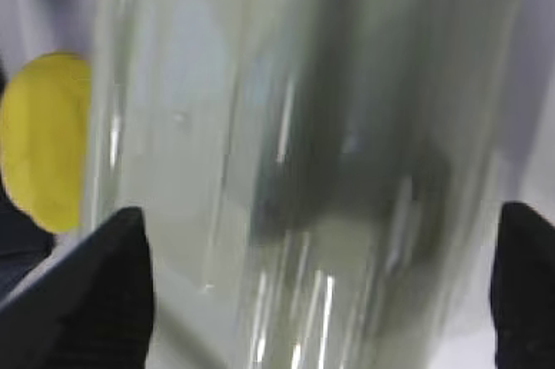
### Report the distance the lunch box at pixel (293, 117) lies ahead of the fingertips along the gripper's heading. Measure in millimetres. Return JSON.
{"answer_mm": 10}

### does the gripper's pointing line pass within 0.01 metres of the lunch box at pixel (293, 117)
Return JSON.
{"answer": false}

